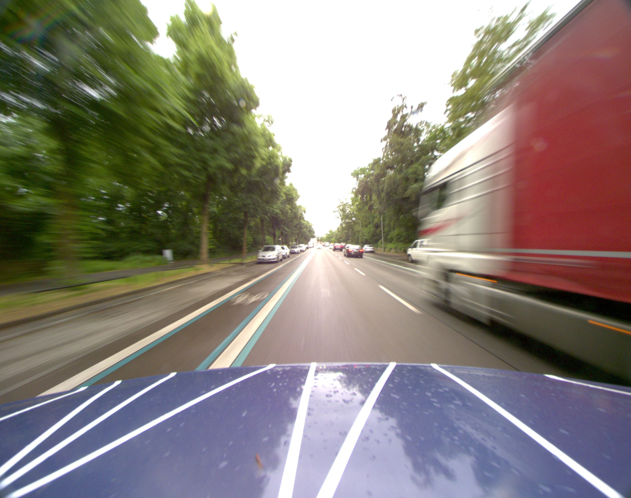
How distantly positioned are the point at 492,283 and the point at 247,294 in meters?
6.80

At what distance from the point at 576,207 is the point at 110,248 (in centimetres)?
2399

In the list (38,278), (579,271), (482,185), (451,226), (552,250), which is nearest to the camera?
(579,271)

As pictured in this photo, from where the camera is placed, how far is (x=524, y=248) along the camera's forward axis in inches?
123

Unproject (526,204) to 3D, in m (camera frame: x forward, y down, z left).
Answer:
(3.06, -0.58, -2.74)

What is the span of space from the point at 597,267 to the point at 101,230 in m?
10.4

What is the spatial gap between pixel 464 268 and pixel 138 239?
24543 millimetres

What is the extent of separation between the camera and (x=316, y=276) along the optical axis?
11.8 metres

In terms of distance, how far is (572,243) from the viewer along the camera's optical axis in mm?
2968

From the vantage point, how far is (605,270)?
7.03 feet

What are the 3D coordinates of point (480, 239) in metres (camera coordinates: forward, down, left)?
(3.92, -0.15, -2.75)

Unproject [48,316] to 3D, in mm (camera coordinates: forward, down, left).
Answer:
(5256, 1528, 6032)

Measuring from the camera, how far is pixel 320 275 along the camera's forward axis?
40.3 feet

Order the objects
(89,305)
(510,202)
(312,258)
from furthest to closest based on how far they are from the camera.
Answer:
(312,258), (89,305), (510,202)

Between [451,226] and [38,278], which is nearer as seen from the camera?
[451,226]

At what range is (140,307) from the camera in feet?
22.4

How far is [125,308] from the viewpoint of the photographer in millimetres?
6602

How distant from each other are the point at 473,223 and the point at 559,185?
142 centimetres

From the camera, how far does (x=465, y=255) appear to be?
14.1ft

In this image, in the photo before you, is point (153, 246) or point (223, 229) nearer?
point (153, 246)

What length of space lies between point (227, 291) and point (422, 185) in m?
19.5

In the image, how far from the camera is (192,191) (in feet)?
54.6

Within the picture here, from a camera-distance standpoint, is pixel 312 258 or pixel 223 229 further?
pixel 223 229
